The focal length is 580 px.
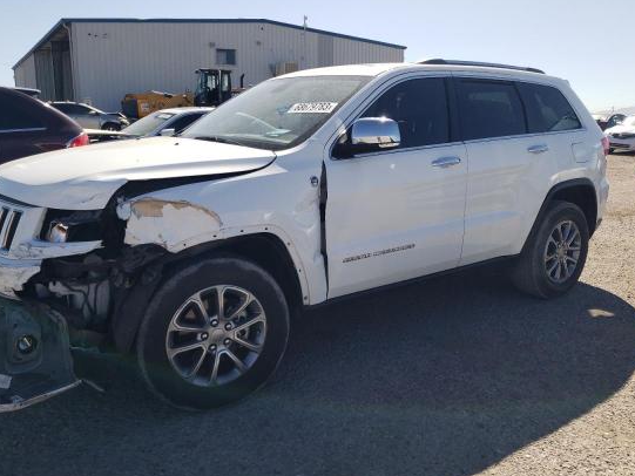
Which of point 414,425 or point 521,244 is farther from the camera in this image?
point 521,244

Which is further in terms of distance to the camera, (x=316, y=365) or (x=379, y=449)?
(x=316, y=365)

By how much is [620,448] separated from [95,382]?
259 centimetres

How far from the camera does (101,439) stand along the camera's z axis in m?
2.86

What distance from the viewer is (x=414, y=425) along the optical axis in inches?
119

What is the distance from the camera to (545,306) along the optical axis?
482 centimetres

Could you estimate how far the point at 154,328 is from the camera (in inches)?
111

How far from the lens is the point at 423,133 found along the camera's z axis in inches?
153

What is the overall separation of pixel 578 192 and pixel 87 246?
13.5 feet

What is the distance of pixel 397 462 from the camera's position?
271 cm

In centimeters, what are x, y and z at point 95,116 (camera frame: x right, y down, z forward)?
(-858, -470, 2222)

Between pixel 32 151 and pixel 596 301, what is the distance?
18.6 feet

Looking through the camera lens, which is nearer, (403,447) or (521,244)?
(403,447)

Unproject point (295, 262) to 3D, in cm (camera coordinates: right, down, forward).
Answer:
(-12, 13, 322)

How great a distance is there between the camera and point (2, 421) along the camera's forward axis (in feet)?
9.86

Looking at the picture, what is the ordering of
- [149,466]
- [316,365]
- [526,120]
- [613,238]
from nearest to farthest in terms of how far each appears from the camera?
[149,466]
[316,365]
[526,120]
[613,238]

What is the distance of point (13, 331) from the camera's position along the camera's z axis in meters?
2.73

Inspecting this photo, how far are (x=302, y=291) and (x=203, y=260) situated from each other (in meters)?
0.64

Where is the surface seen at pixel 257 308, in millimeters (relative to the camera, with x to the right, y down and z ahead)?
(-327, 387, 3154)

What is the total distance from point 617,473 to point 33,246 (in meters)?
2.91

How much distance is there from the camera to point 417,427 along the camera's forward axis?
9.88 ft

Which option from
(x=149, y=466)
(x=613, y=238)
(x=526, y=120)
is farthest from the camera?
(x=613, y=238)

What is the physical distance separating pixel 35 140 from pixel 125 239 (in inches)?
159
